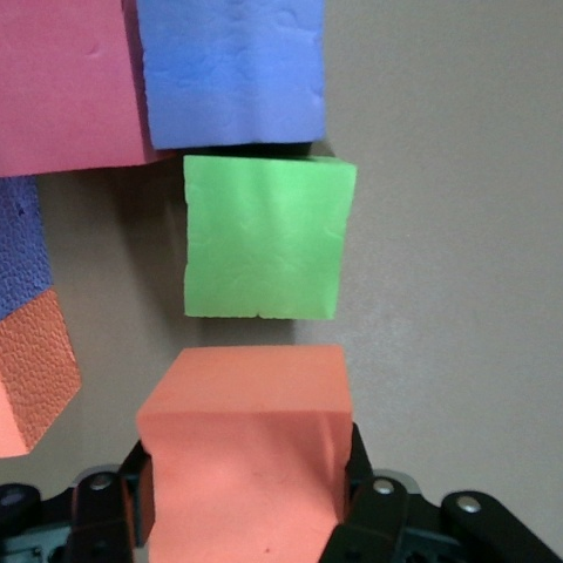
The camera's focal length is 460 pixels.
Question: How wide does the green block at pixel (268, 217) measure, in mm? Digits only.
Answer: 56

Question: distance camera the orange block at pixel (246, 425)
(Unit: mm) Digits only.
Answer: 123

